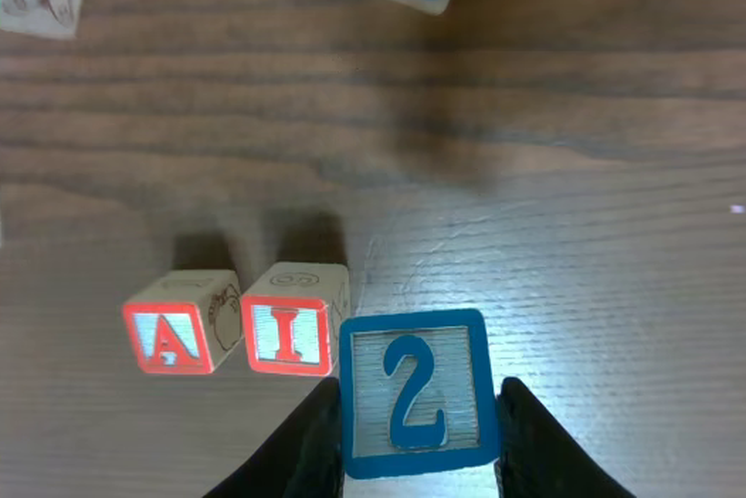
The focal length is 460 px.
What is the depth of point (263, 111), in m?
0.16
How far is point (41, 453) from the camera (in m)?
0.23
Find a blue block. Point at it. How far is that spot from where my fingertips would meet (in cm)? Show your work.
Where the fingertips would meet: at (408, 406), depth ≈ 9.5 cm
Blue block: at (417, 392), depth ≈ 8.4 cm
Forward = object depth − fingertip depth = 8.4 − 9.5 = -1.1 cm
Right of the fingertips ≈ 0.2 cm
Down from the fingertips ≈ -0.7 cm
Total distance = √(forward² + right² + down²) = √((-1.1)² + 0.2² + (-0.7)²) = 1.3 cm
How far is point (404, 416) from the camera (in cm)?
8.2
